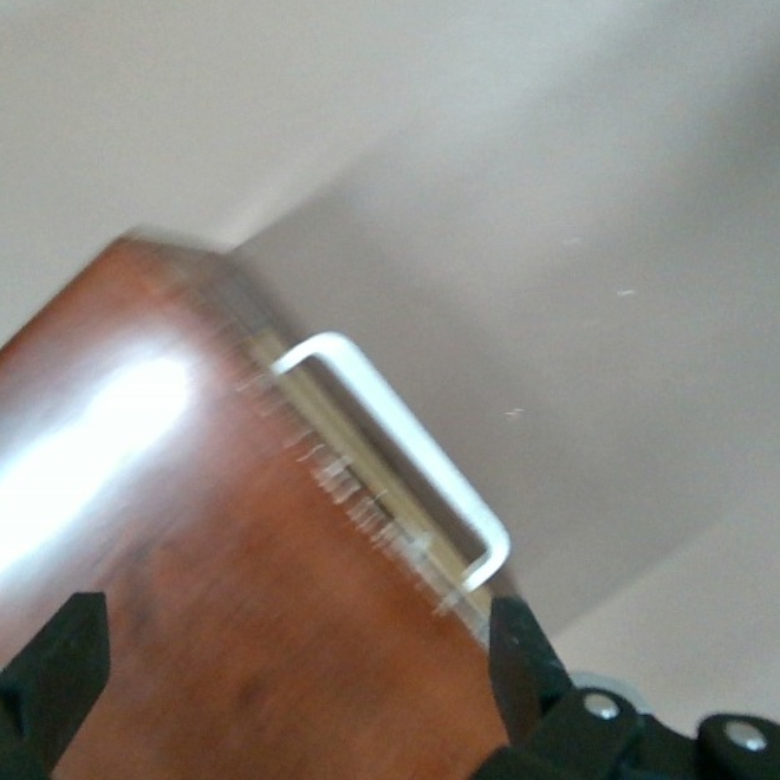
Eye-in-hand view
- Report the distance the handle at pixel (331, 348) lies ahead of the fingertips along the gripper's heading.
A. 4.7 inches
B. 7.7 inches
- B. 7.7 inches
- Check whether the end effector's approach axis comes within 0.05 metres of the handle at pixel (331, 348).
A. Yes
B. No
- B. No
